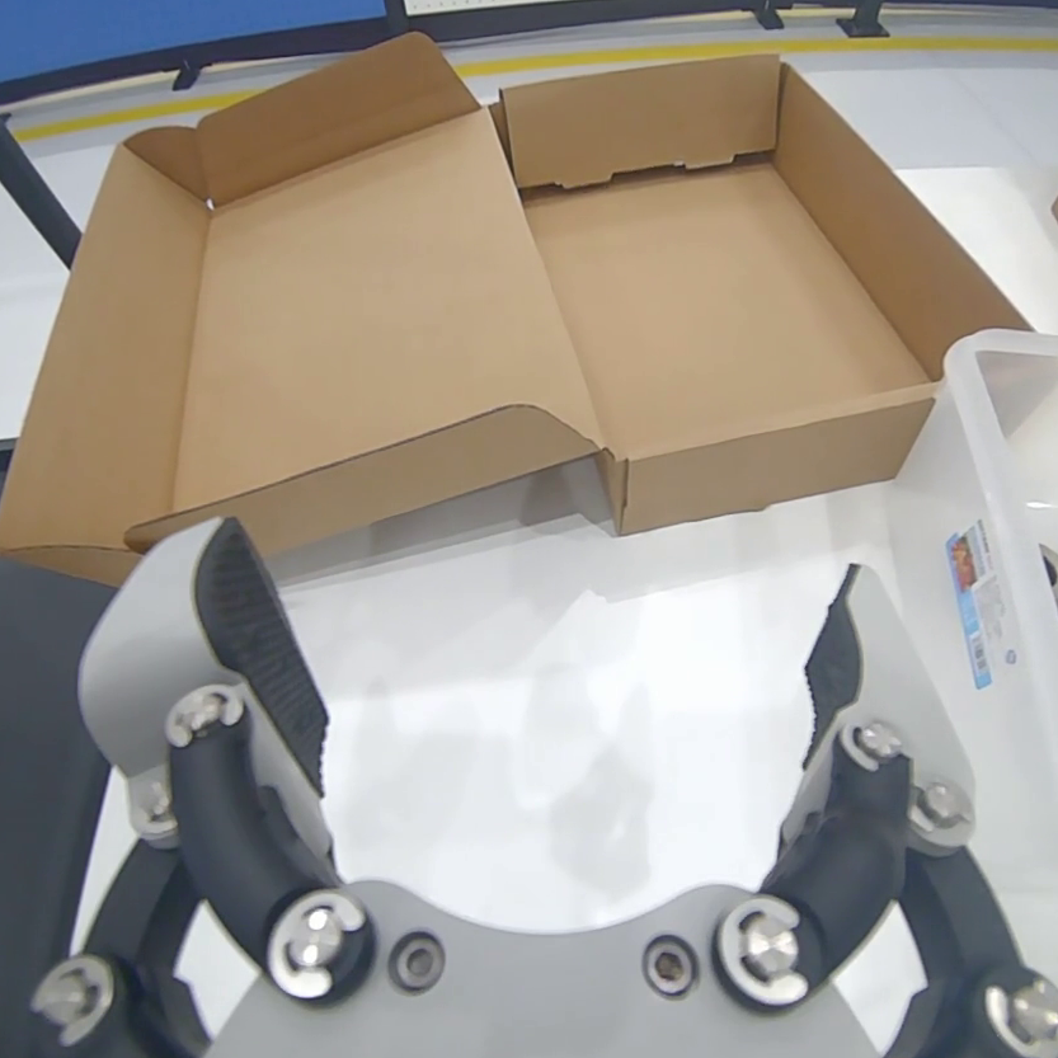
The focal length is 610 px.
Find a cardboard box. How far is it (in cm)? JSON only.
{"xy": [318, 321], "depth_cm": 31.8}
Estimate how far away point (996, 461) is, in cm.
20.4
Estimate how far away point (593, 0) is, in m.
1.460
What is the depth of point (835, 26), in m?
1.506
